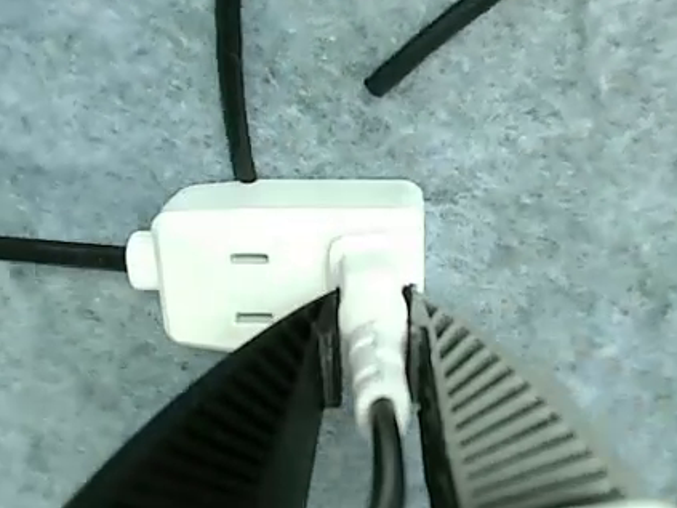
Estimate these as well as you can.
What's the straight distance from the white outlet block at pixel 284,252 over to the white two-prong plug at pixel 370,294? 2.3 cm
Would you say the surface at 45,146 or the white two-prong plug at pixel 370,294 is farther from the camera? the surface at 45,146
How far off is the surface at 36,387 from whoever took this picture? 17.9 cm
